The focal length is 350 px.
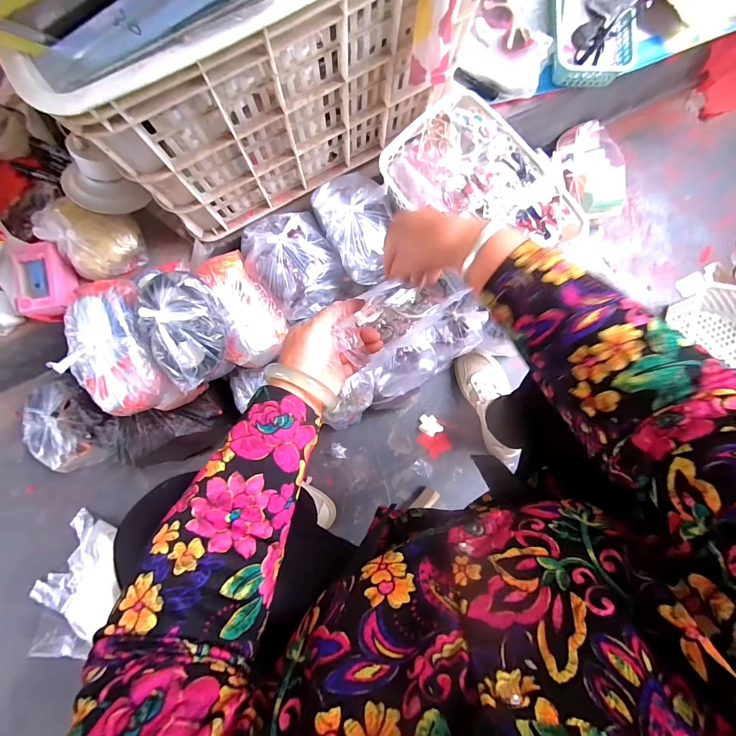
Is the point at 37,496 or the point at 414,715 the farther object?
the point at 37,496

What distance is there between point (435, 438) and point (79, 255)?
713 millimetres

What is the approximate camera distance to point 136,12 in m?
0.286

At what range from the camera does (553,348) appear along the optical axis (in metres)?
0.279

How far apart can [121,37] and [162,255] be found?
0.363 m

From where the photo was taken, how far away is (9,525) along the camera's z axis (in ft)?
2.524

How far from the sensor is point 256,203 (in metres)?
0.572

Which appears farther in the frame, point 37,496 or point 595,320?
point 37,496

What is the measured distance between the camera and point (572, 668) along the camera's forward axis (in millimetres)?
157

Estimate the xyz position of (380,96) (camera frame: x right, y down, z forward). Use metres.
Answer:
(0.017, -0.379, 0.488)

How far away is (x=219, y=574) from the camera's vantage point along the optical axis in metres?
0.251

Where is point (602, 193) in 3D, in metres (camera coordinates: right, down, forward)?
(0.486, -0.360, 0.724)

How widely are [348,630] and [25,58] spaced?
1.654 ft

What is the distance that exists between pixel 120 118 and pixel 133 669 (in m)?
0.438

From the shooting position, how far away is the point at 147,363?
514mm

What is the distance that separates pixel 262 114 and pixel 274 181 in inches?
5.54

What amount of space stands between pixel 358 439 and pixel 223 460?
49.8 cm

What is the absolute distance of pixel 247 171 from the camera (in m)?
0.489

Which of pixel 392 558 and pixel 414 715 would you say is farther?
pixel 392 558

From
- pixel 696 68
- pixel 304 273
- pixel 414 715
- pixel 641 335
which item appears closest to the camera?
pixel 414 715

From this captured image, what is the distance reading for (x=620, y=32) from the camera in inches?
23.47

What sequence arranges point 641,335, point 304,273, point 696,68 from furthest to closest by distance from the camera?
point 696,68, point 304,273, point 641,335

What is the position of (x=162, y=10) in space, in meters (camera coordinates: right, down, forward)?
(-0.167, -0.291, 0.285)
